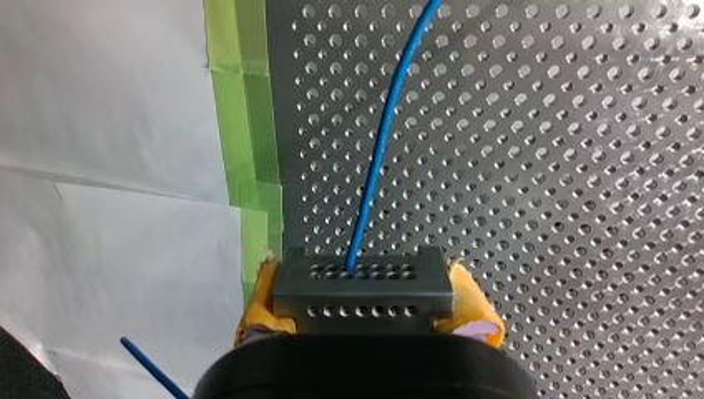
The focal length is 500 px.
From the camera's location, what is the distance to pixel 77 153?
47.4 cm

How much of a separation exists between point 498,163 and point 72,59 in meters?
0.37

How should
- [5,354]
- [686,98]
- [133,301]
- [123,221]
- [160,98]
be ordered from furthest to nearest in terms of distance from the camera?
[5,354]
[133,301]
[123,221]
[160,98]
[686,98]

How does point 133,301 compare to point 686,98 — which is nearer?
point 686,98

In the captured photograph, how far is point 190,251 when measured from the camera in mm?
492

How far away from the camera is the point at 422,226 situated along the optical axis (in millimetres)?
430

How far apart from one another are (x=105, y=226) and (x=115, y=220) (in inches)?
0.63

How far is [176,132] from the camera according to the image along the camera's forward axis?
0.44 metres

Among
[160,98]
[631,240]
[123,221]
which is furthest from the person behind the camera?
[123,221]

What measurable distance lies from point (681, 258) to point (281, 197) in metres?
0.33

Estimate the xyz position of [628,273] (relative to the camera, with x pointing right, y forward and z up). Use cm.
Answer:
(22.5, 41.2, -4.9)

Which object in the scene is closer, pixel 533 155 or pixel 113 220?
pixel 533 155

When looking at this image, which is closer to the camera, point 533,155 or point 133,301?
point 533,155

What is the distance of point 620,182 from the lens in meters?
0.39

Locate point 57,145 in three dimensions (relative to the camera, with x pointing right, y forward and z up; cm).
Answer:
(-28.2, 47.7, 6.5)

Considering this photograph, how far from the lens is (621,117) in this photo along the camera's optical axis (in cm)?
36.6

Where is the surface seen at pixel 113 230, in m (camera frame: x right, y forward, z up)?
(-0.241, 0.502, -0.017)

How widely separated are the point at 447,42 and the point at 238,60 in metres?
0.16

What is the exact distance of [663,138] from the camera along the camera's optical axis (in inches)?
14.24

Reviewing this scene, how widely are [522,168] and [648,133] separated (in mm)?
89

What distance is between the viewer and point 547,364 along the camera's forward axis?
0.46 metres

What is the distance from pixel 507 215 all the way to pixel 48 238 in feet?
1.52

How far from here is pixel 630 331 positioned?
43.0 centimetres
